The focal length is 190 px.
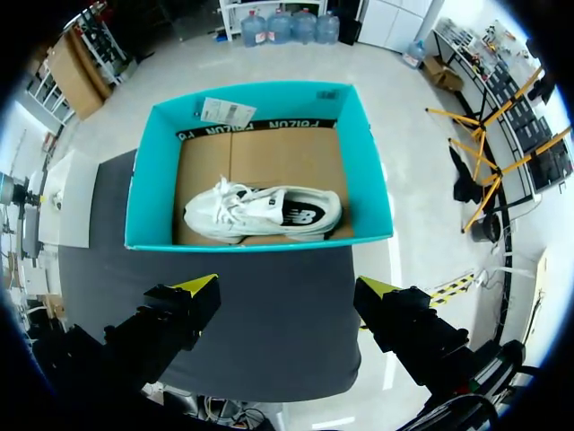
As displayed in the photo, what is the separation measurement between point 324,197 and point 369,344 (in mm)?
1252

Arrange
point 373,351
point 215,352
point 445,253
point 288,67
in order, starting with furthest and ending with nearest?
point 288,67 > point 445,253 > point 373,351 > point 215,352

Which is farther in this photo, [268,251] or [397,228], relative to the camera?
[397,228]

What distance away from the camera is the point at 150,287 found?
1.129 ft

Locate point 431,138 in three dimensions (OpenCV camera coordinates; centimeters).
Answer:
(138.3, -70.6, 135.2)

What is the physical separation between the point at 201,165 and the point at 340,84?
1.136 ft

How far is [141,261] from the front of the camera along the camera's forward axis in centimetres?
35.7

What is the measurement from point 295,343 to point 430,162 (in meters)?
1.713

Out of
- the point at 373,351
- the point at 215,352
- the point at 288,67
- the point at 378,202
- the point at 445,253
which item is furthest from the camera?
the point at 288,67

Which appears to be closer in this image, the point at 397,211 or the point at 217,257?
the point at 217,257

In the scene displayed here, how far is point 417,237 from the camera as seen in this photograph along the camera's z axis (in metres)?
1.164

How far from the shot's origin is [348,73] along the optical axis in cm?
150.8

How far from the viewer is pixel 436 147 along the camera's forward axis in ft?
4.370

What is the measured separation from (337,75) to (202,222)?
6.267 ft

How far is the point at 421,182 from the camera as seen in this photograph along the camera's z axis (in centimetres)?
125.5

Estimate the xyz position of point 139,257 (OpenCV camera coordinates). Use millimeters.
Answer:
(-375, 114, 359)

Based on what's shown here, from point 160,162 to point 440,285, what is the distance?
1815 millimetres

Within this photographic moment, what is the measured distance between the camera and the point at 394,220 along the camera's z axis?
119.0 centimetres

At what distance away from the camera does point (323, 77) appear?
1.473 m

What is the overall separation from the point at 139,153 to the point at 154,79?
2501 millimetres

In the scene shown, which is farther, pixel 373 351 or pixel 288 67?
pixel 288 67

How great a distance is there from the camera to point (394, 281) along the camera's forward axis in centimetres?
110.0

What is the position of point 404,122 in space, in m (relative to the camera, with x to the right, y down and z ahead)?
(1.074, -0.825, 1.379)
